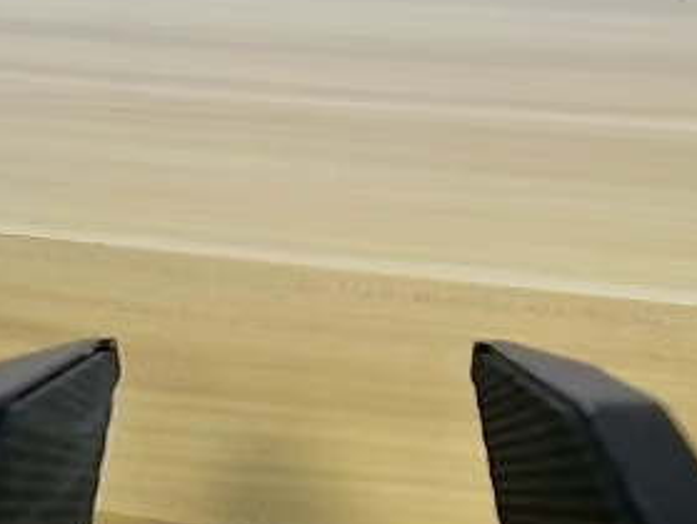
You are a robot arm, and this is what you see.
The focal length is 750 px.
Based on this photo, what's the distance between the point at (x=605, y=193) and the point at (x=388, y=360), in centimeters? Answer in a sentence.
I'd say 11.7 centimetres.
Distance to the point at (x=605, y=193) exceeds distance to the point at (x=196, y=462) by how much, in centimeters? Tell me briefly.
Looks like 11.0 centimetres.
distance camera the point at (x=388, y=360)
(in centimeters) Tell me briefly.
Close to 17.4 centimetres.
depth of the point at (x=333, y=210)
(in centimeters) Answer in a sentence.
It's about 23.2 centimetres away.
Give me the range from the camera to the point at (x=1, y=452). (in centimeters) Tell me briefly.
Somewhere near 6.5 centimetres.
